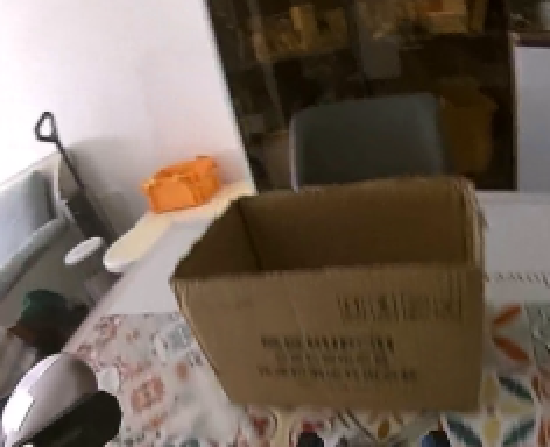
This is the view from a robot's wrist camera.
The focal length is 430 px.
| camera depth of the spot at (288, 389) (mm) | 345 |
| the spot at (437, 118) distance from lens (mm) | 945 |
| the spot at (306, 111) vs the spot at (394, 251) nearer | spot at (394, 251) |
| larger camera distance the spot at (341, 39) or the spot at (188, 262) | spot at (341, 39) |
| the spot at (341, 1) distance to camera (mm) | 1137 |
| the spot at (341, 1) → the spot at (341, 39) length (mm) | 125 |
